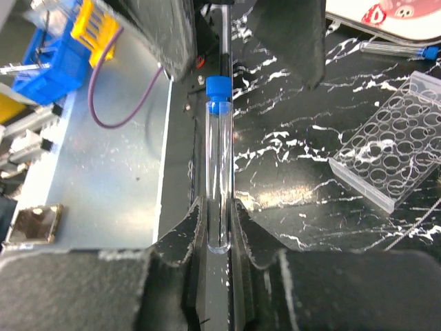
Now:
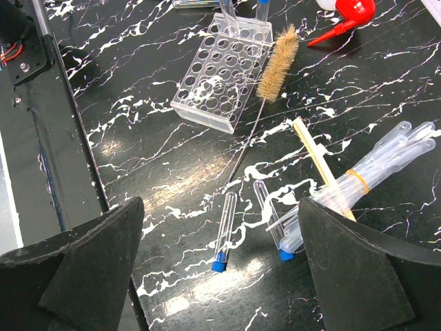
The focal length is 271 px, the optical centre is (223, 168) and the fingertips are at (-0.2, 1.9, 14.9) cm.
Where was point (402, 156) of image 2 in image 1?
out of view
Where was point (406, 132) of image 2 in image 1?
out of view
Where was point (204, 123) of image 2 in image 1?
[358, 189]
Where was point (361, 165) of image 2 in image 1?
out of view
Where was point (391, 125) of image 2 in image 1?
out of view
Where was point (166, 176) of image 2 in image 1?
[298, 229]
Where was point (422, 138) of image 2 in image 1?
out of view
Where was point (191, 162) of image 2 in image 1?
[330, 225]
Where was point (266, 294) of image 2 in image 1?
out of view
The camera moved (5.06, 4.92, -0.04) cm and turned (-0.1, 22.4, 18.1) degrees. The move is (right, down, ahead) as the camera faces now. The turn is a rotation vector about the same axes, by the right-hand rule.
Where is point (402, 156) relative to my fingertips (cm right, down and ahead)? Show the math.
Match in image 1: out of view, so can't triangulate
Depth by eye ≈ 24.4 cm
Right of the camera ≈ 16.3 cm
Down from the camera ≈ -1.1 cm
Offset = (right, down, depth) - fingertips = (16.3, -1.1, 24.4) - (-0.2, 1.9, 14.9) = (16.5, -3.0, 9.5) cm
Between the fingers? no
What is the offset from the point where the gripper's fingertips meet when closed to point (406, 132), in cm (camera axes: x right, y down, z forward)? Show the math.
Match in image 1: out of view, so can't triangulate
Depth by eye ≈ 25.1 cm
Right of the camera ≈ 17.3 cm
Down from the camera ≈ -3.4 cm
Offset = (right, down, depth) - fingertips = (17.3, -3.4, 25.1) - (-0.2, 1.9, 14.9) = (17.5, -5.3, 10.2) cm
Between the fingers? no
